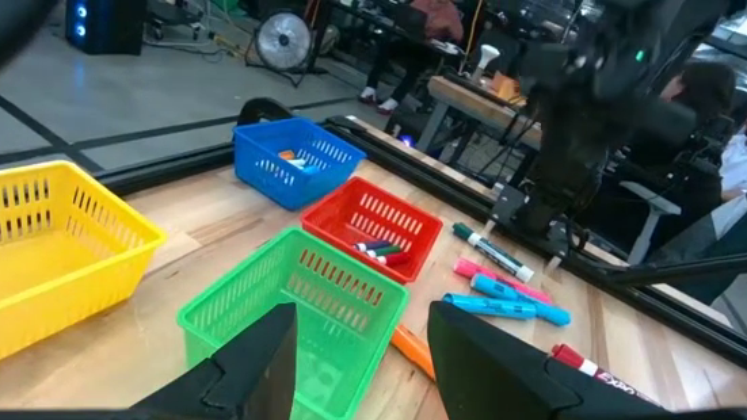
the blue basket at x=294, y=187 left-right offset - Left by 47 mm
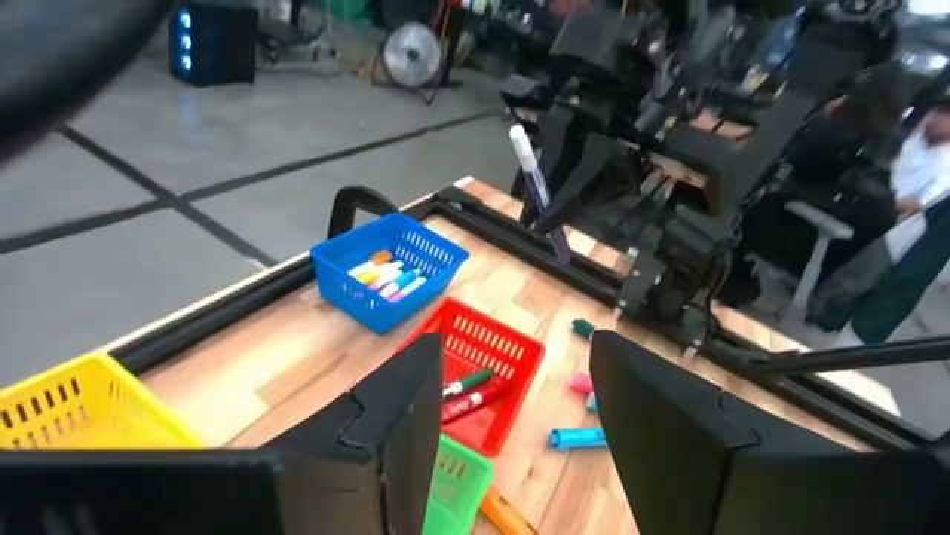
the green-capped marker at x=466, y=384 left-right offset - Left by 22 mm
